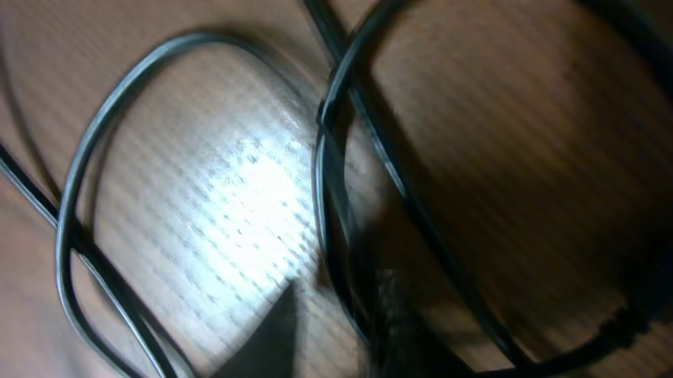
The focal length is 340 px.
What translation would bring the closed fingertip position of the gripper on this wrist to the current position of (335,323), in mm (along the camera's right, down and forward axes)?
(1, 8, 11)

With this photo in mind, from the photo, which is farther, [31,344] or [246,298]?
[31,344]

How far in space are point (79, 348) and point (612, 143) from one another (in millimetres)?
188

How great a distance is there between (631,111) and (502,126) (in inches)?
1.07

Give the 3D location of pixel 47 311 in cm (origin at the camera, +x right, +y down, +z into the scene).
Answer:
(-11.0, 4.8, 13.1)

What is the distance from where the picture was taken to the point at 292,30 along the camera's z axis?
0.285 feet

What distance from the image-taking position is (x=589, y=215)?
8.4 centimetres

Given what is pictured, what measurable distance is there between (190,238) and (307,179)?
45mm

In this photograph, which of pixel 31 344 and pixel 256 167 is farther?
pixel 31 344

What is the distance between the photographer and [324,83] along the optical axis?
8.9 cm

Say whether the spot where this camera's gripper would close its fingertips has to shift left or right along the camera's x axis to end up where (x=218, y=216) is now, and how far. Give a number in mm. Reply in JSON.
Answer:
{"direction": "left", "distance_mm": 35}

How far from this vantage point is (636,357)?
90 mm

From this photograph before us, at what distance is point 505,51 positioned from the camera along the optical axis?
0.258 ft

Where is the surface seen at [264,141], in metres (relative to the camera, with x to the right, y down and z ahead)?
(-0.019, -0.013, 0.096)

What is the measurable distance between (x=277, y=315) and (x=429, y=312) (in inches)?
1.82

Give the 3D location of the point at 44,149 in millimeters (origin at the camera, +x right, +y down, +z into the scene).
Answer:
(-95, -13, 112)

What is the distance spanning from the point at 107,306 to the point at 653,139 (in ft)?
0.562

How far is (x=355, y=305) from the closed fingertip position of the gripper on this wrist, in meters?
0.010

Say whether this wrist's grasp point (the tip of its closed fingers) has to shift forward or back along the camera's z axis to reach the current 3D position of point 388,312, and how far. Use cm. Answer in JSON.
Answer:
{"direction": "back", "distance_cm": 1.8}

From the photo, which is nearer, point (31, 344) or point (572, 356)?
point (572, 356)

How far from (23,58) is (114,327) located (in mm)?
95

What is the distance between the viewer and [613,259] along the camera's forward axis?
0.085 metres

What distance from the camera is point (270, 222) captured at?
0.334ft

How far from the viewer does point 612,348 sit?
3.56 inches

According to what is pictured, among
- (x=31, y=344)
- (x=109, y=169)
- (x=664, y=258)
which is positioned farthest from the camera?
(x=31, y=344)

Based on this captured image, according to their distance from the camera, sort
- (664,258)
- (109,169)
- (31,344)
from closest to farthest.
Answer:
1. (664,258)
2. (109,169)
3. (31,344)

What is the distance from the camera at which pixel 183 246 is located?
0.110m
